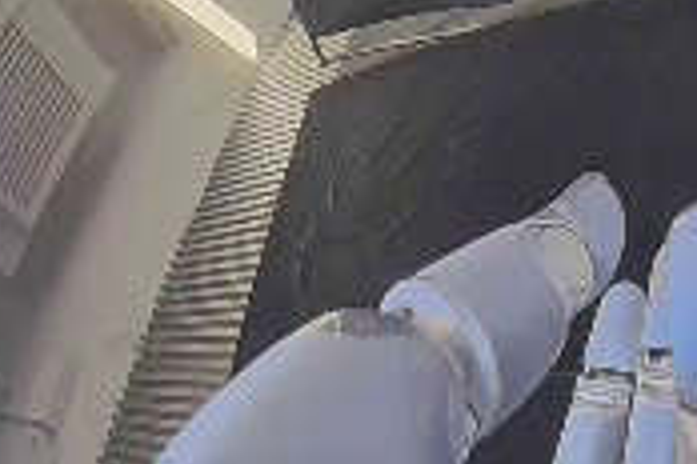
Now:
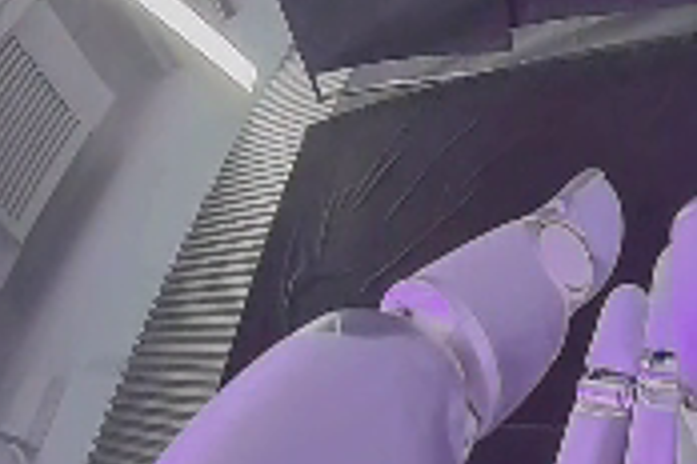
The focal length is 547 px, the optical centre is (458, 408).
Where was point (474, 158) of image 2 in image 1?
[480, 111]
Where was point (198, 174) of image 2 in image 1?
[204, 146]
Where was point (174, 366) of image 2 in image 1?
[189, 337]
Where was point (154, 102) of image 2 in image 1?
[156, 78]
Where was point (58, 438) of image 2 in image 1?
[77, 417]
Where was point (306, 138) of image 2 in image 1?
[310, 103]
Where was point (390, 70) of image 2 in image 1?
[392, 29]
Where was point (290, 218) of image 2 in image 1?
[298, 183]
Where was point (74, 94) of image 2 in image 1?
[75, 77]
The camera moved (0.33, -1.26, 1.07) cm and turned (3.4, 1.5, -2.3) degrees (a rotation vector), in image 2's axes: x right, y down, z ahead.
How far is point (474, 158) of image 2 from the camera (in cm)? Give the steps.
Same point in image 1: (480, 111)
Lens distortion: too large to triangulate
Depth ≈ 109.1 cm
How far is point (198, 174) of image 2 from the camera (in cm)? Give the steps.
Same point in image 1: (204, 146)
Lens distortion: too large to triangulate
Depth ≈ 160.2 cm
